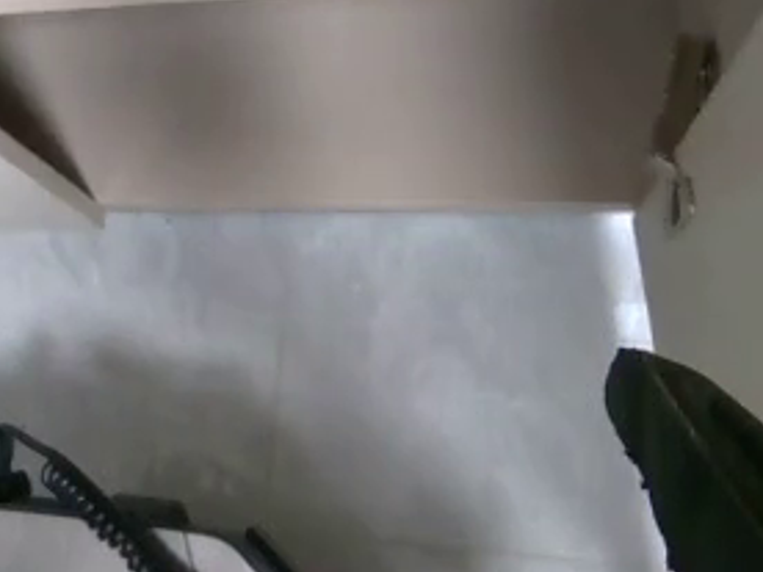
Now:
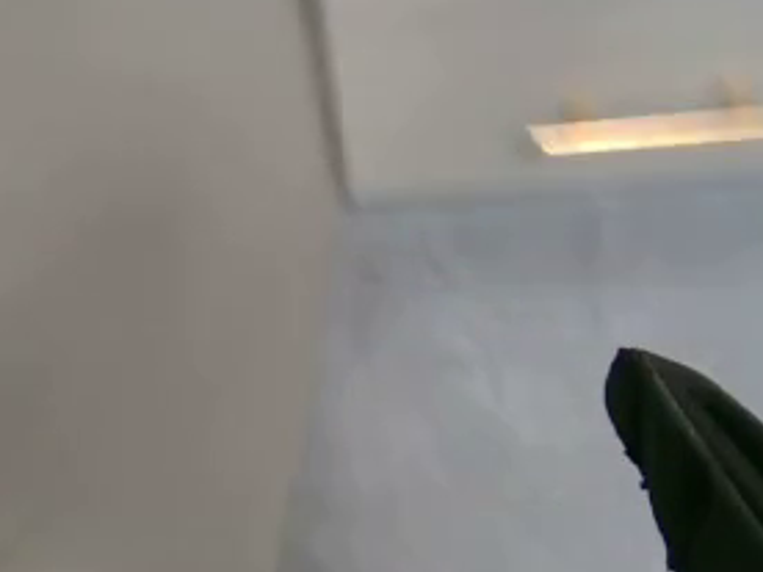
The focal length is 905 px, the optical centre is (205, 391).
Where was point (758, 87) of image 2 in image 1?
out of view
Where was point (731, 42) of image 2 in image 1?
out of view
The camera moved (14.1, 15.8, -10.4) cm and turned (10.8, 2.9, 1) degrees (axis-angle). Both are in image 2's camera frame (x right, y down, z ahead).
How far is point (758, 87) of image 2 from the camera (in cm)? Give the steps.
In image 1: out of view, so can't triangulate
Estimated depth ≈ 50.7 cm
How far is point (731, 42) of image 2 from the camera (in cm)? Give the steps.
In image 1: out of view, so can't triangulate
Estimated depth ≈ 47.0 cm
